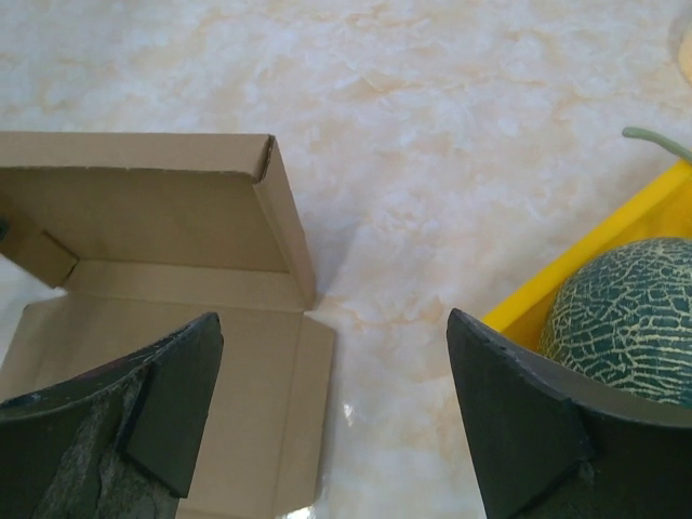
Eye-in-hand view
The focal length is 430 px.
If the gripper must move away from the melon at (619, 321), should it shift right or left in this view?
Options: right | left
left
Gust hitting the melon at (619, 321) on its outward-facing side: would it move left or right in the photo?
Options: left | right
left
